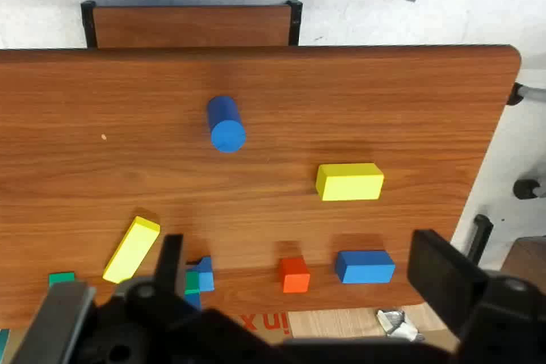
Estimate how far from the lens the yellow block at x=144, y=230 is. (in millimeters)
roughly 458 mm

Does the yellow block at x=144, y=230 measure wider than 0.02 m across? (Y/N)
Y

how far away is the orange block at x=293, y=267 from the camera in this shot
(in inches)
roughly 20.0 in

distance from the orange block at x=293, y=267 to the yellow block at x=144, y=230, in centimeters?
roughly 18.5 cm

